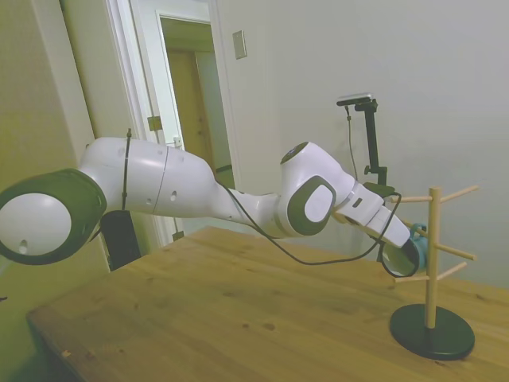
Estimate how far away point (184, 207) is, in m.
0.459
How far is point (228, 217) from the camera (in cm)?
59.6
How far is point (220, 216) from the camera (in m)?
0.585
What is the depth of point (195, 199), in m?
0.459
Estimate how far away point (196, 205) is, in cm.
46.7
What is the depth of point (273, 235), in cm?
62.4
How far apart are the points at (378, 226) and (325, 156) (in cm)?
15.8
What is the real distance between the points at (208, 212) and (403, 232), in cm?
34.8
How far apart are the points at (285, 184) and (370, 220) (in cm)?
16.3
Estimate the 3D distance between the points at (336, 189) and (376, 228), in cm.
9.7
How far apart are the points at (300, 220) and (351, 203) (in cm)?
12.5
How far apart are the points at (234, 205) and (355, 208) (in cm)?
22.8
